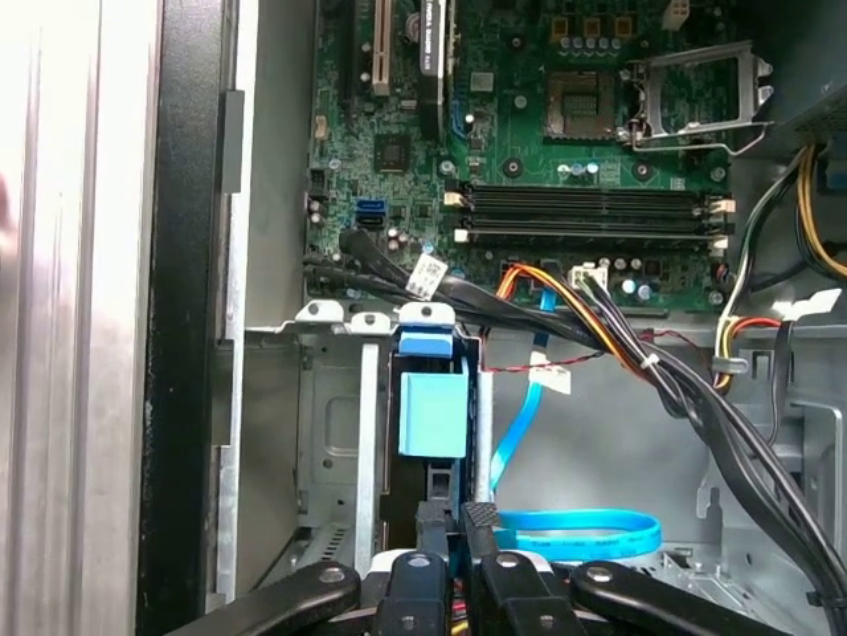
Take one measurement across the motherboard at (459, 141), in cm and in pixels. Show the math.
True size ≈ 24.3 cm
Edges: (312, 133), (729, 157)
Size in pixels = √((729 - 312)² + (157 - 133)²) = 418 px
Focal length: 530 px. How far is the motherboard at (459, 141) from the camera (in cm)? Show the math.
Depth = focal length · true size / size in pixels = 530 · 24.3 / 418 = 30.8 cm
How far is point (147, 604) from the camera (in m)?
0.15
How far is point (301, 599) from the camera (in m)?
0.10
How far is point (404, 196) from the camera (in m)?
0.31
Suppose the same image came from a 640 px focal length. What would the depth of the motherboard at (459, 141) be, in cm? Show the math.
Depth = focal length · true size / size in pixels = 640 · 24.3 / 418 = 37.2 cm
